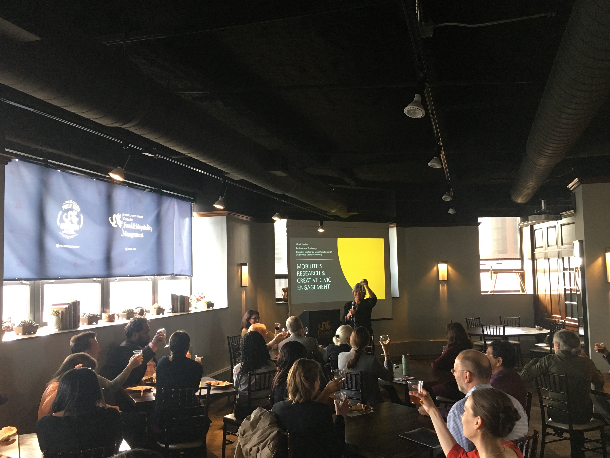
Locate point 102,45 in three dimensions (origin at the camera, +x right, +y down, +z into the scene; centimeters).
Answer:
(-132, -120, 310)

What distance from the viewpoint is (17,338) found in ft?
14.6

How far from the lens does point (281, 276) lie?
1035 cm

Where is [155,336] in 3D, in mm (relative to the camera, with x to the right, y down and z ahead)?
(-1739, 1245, 5474)

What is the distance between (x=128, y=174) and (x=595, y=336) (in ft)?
24.2

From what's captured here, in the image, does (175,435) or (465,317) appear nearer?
(175,435)

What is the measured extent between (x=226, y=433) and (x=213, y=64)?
363 centimetres

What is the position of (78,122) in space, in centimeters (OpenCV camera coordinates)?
(-230, -108, 482)

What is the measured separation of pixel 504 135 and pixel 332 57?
416 cm

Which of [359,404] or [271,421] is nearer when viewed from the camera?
[271,421]

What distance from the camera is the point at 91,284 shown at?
20.5ft

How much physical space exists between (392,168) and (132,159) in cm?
505

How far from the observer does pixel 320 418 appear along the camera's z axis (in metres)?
2.77

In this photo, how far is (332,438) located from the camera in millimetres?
2756

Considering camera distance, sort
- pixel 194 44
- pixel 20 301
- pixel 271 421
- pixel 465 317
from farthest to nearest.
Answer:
1. pixel 465 317
2. pixel 20 301
3. pixel 194 44
4. pixel 271 421

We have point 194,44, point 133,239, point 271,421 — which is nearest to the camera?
point 271,421

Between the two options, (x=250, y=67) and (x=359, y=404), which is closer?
(x=359, y=404)

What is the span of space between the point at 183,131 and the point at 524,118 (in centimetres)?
505

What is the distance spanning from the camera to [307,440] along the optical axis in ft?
8.98

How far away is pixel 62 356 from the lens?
4901 millimetres

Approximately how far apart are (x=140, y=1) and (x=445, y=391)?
4400mm

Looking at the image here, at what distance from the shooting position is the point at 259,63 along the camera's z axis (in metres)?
4.71

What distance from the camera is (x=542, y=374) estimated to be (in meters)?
4.44
